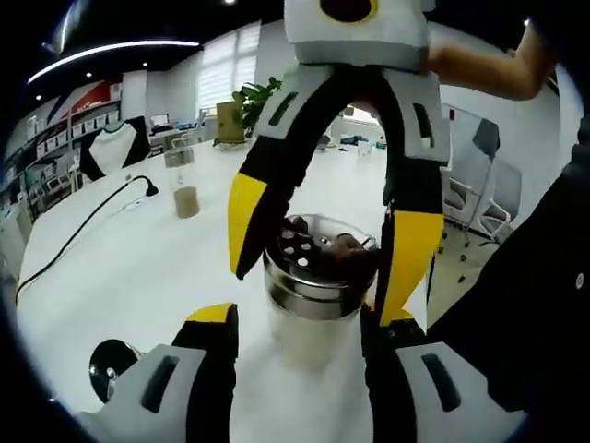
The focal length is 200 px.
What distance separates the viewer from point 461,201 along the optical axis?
1401mm

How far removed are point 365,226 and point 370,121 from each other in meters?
2.219

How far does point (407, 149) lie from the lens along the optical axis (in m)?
0.068

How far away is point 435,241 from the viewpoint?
59 mm

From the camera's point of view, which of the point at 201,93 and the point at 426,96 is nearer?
the point at 426,96

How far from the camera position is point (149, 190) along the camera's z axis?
0.373m

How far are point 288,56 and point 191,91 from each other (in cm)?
242.5

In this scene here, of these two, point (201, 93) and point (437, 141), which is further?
point (201, 93)

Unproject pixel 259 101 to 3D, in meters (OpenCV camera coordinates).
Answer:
(-0.194, -0.544, 0.763)

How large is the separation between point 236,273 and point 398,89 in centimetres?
12.1

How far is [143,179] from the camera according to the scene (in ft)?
1.593

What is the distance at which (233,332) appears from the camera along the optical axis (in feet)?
0.280

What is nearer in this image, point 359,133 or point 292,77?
point 292,77

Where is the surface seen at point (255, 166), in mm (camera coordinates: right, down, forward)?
(-21, -25, 87)

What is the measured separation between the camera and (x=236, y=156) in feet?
2.399

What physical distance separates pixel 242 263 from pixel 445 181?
2022mm

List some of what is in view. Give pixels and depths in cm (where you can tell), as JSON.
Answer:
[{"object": "chrome-lidded shaker", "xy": [112, 367]}, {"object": "perforated chrome lid", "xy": [314, 263], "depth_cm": 8.1}, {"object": "seasoning bottle", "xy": [304, 337]}, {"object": "black cable", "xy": [82, 225]}, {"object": "white table", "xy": [138, 268], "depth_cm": 19.4}]

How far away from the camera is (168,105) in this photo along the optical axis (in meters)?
3.416
